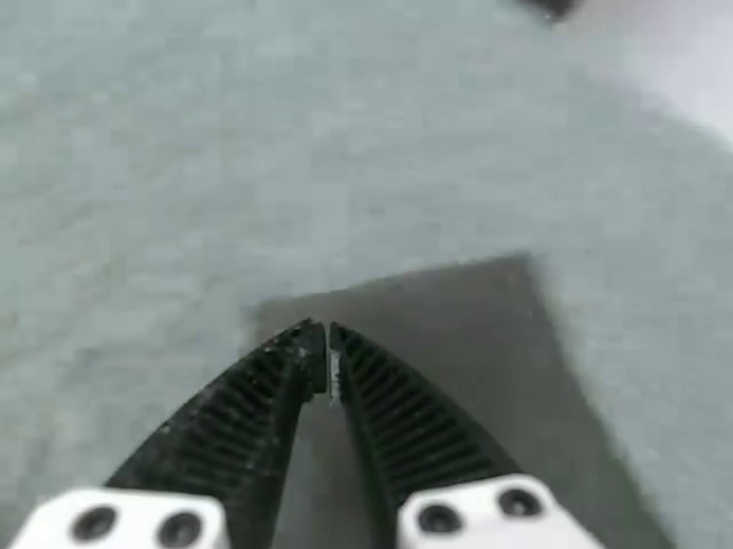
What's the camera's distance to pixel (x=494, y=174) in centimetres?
27.9

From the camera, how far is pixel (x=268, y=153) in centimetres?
23.2

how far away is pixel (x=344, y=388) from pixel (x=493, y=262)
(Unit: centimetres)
16.3

